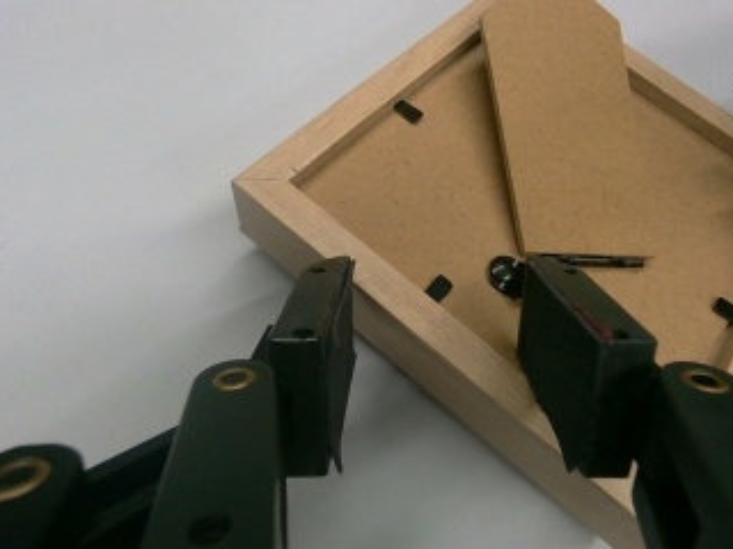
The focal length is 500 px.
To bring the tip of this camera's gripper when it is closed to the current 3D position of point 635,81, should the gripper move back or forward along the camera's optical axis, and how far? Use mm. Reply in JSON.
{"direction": "forward", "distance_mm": 31}

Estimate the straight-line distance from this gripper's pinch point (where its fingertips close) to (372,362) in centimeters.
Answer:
2.6

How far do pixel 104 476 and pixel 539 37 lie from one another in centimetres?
13.0

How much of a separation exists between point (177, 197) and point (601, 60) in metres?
0.119

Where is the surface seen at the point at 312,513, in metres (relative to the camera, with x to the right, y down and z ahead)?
(-0.012, 0.053, 0.110)

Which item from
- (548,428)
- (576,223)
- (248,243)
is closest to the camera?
(548,428)

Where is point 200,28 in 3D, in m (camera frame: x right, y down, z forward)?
(-0.056, -0.084, 0.170)

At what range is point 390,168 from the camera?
11.5 cm

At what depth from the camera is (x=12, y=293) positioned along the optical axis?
122mm

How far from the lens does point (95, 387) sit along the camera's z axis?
0.115 meters

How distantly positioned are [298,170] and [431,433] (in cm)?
7.0

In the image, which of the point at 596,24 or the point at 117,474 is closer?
the point at 117,474

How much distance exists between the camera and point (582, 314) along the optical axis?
69 mm

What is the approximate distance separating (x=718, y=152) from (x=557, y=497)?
10.9cm

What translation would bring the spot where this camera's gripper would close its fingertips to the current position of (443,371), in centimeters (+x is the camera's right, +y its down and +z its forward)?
(0.0, 1.3, -1.5)

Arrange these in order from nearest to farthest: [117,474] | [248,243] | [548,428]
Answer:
[117,474]
[548,428]
[248,243]

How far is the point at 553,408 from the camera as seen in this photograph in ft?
0.255

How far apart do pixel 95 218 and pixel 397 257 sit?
0.084m

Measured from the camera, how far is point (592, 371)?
0.064 meters

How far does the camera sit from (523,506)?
0.117m

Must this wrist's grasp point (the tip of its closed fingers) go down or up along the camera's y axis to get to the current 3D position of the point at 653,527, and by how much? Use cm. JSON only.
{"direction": "down", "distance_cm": 2.4}

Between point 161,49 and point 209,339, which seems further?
point 161,49

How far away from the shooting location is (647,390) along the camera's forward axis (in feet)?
0.203

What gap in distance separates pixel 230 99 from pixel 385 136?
0.213 feet

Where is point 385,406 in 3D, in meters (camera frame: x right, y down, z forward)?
(0.005, 0.033, 0.123)

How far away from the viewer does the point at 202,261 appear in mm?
132

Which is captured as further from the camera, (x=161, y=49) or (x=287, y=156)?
(x=161, y=49)
